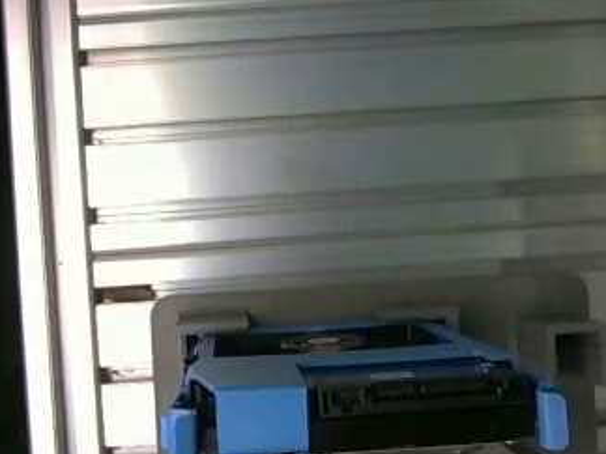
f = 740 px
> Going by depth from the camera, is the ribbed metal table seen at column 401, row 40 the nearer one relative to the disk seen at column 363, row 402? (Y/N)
N
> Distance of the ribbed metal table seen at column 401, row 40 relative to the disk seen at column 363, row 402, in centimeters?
The ribbed metal table seen at column 401, row 40 lies at a distance from the disk seen at column 363, row 402 of about 21.9 cm.
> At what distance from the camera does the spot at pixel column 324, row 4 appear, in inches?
The distance between the lens and the spot at pixel column 324, row 4 is 14.8 in.
